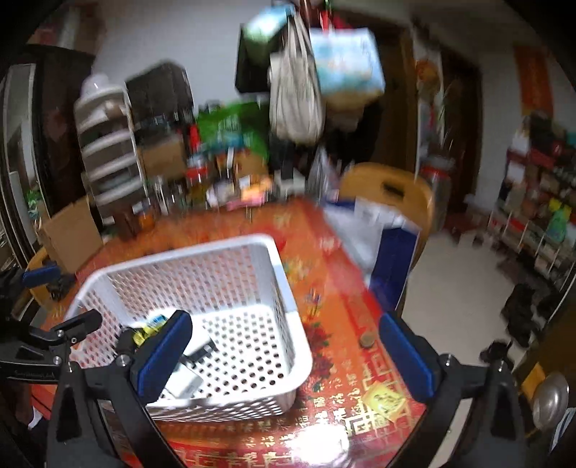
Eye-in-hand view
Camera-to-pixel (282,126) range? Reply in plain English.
Roughly 85.7 centimeters from the viewpoint.

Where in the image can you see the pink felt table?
I'd need a view that shows the pink felt table, and this one doesn't.

